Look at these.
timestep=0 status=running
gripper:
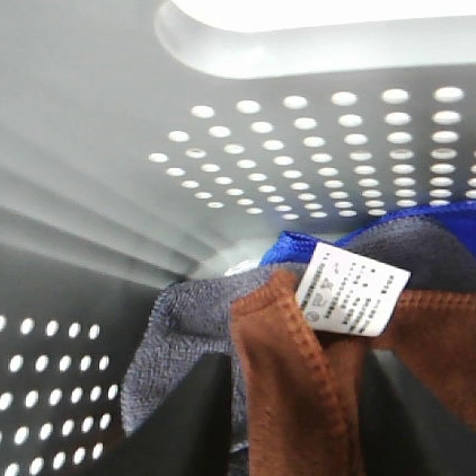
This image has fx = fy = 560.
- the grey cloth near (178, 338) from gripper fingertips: 7.0 cm.
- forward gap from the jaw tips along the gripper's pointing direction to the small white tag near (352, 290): 3.3 cm.
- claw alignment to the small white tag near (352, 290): 1.6 cm right, 0.9 cm up.
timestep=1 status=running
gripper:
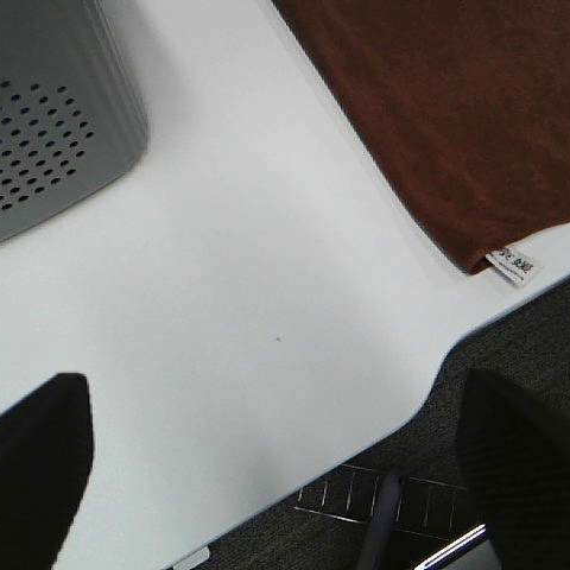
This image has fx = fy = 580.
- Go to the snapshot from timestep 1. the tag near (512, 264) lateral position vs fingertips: 14.5 cm right.
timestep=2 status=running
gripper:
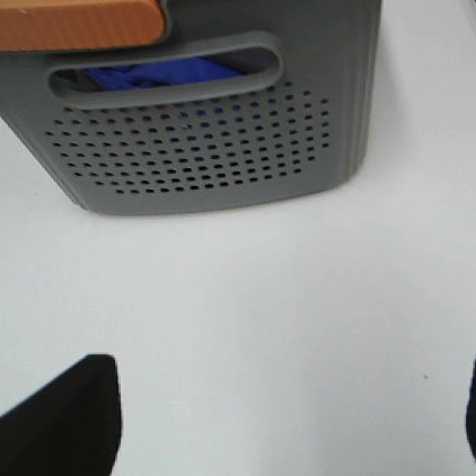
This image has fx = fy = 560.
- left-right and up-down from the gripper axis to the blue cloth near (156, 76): 7.2 cm left, 5.1 cm up.
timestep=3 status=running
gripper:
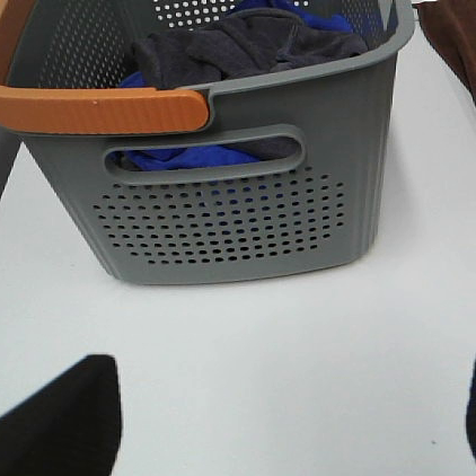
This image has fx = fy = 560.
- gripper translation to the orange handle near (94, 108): 10.4 cm left, 3.5 cm up, 20.6 cm forward.
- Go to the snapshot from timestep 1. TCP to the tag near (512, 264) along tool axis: 22.3 cm.
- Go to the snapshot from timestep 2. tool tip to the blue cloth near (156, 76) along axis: 21.7 cm.
